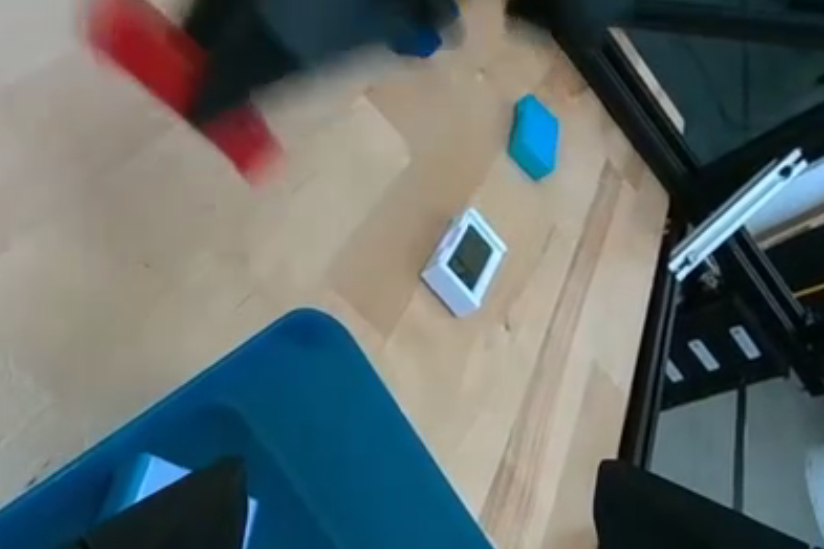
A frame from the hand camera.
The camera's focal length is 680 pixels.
Q1. If a person has spotted the light-blue block near [533, 139], is looking rightward in the picture the right advice for finding the red charger block near [175, 66]?
A1. no

Q2. Going left to right through the image, is the light-blue block near [533, 139] the first of the red charger block near [175, 66] and the light-blue block near [533, 139] you would count?
A2. no

Q3. A robot ignoring depth compares the image sizes of the red charger block near [175, 66] and the light-blue block near [533, 139]. Would it underestimate or overestimate the true size of the red charger block near [175, 66] relative to the light-blue block near [533, 139]?
A3. overestimate

